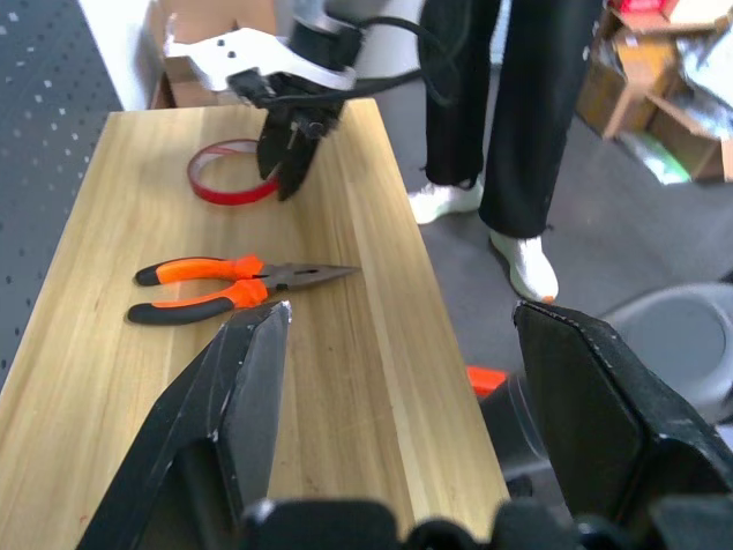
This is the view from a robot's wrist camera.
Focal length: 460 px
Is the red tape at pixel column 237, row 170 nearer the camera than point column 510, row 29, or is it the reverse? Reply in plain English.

Of the two, the red tape at pixel column 237, row 170 and point column 510, row 29, the one nearest the camera is the red tape at pixel column 237, row 170.

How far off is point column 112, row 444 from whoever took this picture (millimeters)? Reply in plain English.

By my estimate, point column 112, row 444 is 255 millimetres from the camera.

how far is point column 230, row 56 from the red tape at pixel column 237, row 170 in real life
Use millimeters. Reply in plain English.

The estimated distance from point column 230, row 56 to the red tape at pixel column 237, row 170 is 137 millimetres.

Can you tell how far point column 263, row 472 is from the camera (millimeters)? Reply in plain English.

The estimated depth of point column 263, row 472 from the camera is 78 millimetres.

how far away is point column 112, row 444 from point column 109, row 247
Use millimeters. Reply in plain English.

The 3D distance between point column 109, row 247 and point column 112, row 444 comes to 163 millimetres.

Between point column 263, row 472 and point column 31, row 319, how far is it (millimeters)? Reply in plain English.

The distance separating point column 31, row 319 and point column 263, row 472 is roughly 309 millimetres.

